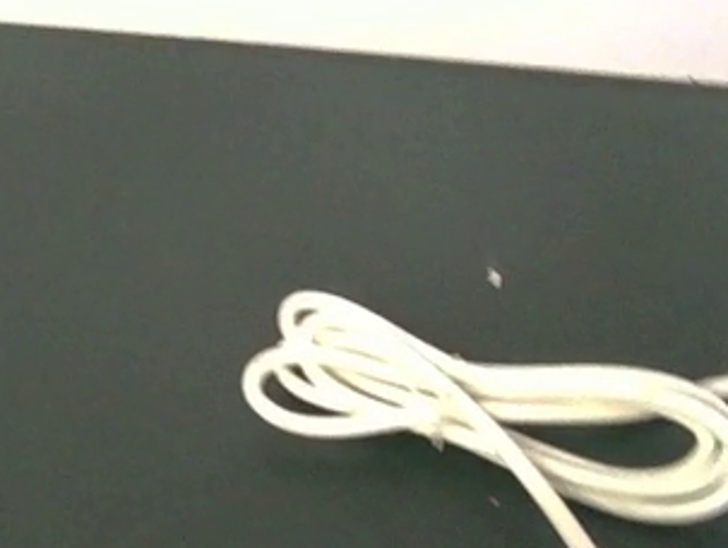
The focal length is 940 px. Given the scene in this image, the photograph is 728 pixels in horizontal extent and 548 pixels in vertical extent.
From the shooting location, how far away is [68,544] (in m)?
0.323

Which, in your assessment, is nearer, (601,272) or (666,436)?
(666,436)

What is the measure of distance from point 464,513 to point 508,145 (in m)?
0.207

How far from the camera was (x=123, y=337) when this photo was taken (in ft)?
1.290

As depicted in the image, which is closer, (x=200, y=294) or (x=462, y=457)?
(x=462, y=457)

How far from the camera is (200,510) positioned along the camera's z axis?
0.333 metres

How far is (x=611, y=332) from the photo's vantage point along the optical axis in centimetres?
39.2

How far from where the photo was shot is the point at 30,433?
358 mm

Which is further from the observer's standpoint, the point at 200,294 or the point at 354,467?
the point at 200,294

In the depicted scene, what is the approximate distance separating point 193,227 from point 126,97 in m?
0.120

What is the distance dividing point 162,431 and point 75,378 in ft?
0.159

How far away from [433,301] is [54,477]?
0.172m

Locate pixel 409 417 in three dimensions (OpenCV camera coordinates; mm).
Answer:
(15, 51, 335)

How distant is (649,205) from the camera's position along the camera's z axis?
44.4cm

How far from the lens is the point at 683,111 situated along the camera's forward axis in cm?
49.0

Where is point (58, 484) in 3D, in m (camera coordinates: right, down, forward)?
(-0.116, 0.080, 0.341)

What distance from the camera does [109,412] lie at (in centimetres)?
36.6

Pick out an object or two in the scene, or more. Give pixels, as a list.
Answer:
- cord (380, 373)
